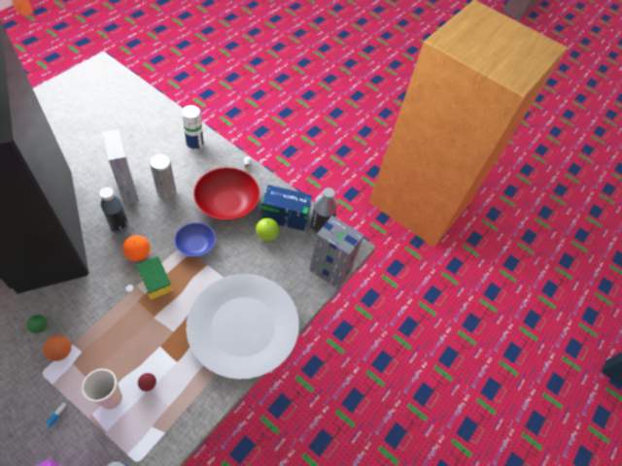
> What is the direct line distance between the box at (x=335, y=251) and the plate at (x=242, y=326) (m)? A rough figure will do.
0.29 m
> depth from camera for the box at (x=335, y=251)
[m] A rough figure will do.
1.16 m
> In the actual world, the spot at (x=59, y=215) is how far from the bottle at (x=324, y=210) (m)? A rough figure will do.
0.61 m
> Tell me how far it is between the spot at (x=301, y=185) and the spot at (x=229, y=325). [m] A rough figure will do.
1.31 m
